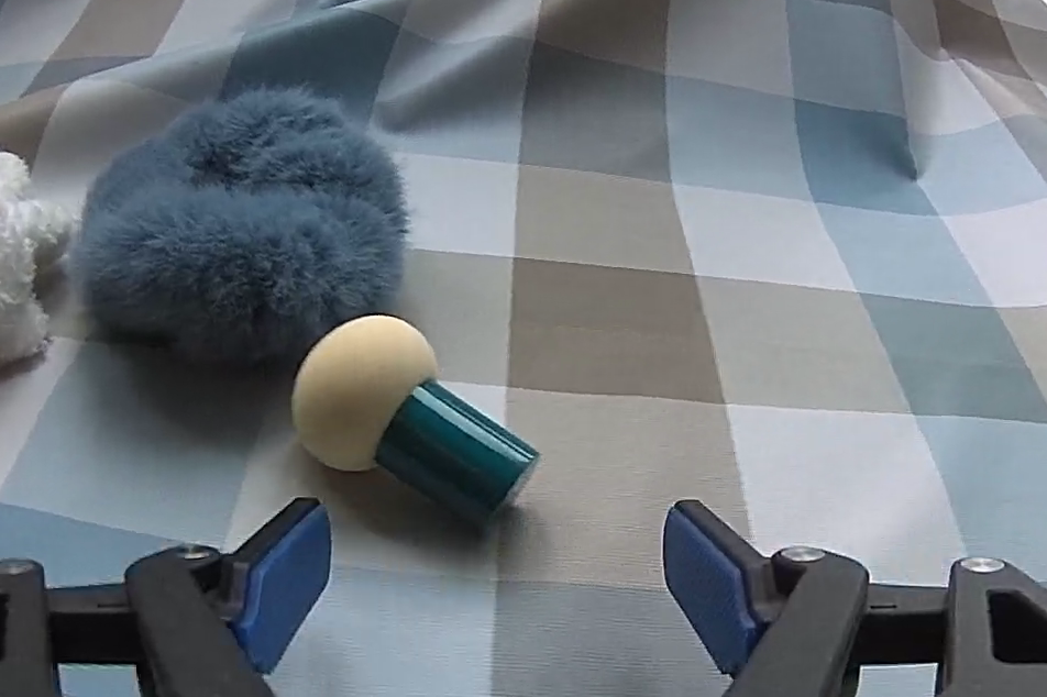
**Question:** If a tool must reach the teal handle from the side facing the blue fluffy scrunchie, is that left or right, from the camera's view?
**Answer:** left

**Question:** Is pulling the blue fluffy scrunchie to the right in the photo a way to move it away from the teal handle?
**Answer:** no

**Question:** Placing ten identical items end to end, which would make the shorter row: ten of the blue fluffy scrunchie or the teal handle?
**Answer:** the teal handle

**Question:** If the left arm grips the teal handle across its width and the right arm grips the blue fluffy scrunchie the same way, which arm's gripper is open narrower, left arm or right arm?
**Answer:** left arm

